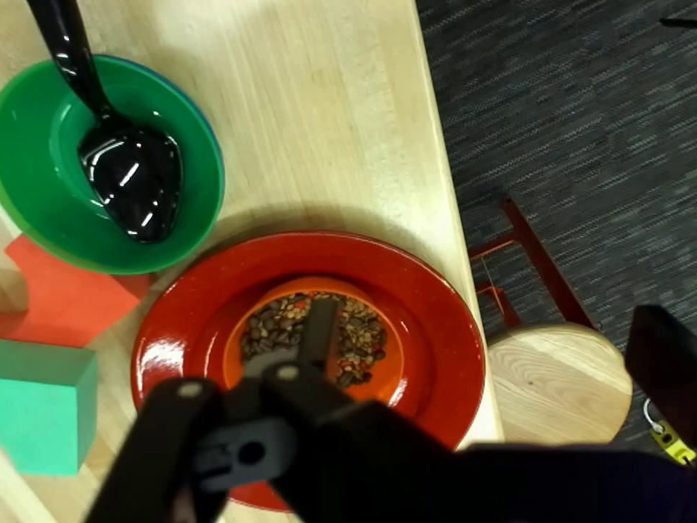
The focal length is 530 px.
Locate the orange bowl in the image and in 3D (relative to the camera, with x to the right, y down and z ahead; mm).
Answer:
[391, 362], at (33, 77, 401)

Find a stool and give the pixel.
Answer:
(561, 386)

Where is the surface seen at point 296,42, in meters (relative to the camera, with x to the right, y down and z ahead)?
(-0.030, -0.128, 0.315)

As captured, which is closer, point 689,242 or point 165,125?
point 165,125

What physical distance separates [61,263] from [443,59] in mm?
1145

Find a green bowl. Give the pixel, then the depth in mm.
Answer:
(33, 166), 298 mm

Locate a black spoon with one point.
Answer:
(133,181)

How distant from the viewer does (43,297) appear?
33.7 cm

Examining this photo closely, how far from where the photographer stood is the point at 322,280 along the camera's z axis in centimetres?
36.8

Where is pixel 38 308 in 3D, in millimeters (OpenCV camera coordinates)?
(-188, 29, 340)

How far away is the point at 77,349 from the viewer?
35.4 centimetres

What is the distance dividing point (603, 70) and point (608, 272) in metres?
0.591

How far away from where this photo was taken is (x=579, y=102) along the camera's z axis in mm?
1344

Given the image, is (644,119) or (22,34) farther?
(644,119)

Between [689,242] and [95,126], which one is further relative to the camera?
[689,242]

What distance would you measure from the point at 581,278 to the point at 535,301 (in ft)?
0.502

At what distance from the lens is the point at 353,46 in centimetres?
31.6

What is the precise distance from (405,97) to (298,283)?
13.9 cm

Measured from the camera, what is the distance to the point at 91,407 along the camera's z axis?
357 mm

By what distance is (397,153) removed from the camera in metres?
0.345

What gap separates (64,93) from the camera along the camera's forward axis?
0.301 meters
